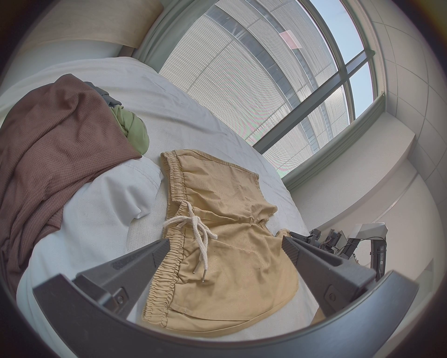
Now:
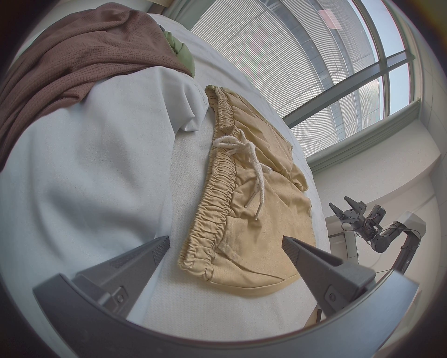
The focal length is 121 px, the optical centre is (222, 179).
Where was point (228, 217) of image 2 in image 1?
[175, 285]
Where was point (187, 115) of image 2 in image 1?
[134, 213]
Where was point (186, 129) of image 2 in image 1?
[138, 217]
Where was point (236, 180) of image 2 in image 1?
[183, 252]
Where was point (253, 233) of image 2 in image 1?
[206, 290]
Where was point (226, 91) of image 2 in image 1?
[179, 154]
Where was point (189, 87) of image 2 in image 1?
[133, 187]
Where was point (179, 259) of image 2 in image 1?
[142, 314]
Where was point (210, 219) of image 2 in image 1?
[161, 289]
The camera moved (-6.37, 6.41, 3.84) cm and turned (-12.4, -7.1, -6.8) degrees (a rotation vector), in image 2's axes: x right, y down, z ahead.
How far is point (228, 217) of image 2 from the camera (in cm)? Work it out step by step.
In image 1: (175, 285)
Lens distortion: too large to triangulate
Depth by eye ≈ 11.4 cm
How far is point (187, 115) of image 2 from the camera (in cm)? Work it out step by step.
In image 1: (134, 213)
Lens distortion: too large to triangulate
Depth by eye ≈ 11.1 cm
